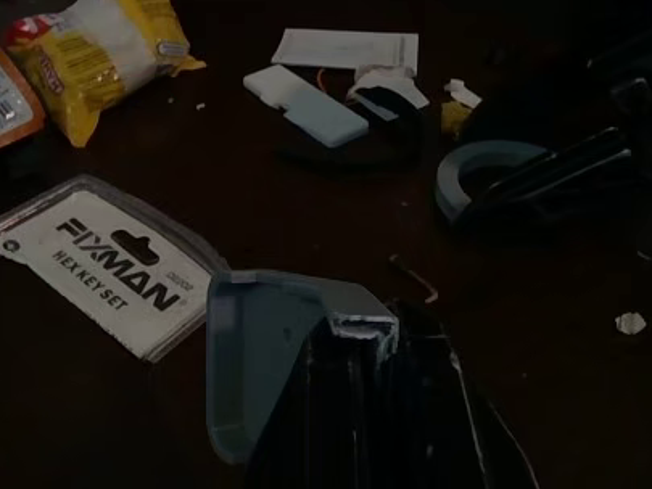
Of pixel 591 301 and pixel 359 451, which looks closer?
pixel 359 451

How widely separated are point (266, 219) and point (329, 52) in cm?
16.5

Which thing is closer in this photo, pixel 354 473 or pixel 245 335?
pixel 354 473

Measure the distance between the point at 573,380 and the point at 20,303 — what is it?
210 millimetres

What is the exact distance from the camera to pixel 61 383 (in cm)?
22.5

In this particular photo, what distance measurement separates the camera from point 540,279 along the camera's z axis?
0.866 ft

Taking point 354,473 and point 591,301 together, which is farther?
point 591,301

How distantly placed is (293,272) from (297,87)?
14.6 cm

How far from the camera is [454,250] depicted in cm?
27.6

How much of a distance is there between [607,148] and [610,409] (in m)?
0.096

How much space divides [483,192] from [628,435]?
0.111 m

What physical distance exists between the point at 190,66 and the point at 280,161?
0.364 feet

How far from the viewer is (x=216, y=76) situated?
0.390 metres

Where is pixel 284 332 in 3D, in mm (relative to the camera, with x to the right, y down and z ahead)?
(-8, 17, 129)

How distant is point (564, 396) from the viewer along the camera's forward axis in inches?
8.78

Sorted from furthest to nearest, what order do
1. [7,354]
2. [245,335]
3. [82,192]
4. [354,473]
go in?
[82,192], [7,354], [245,335], [354,473]

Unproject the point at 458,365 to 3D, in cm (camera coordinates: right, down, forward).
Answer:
(1.7, 1.6, 8.5)

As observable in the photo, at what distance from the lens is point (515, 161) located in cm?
31.7

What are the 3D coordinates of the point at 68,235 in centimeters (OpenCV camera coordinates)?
(-11.3, -0.4, 28.2)

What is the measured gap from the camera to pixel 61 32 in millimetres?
344

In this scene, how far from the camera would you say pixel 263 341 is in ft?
0.446

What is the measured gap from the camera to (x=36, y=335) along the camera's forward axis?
24.1 centimetres

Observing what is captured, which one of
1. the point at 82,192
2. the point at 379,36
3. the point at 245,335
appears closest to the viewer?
the point at 245,335
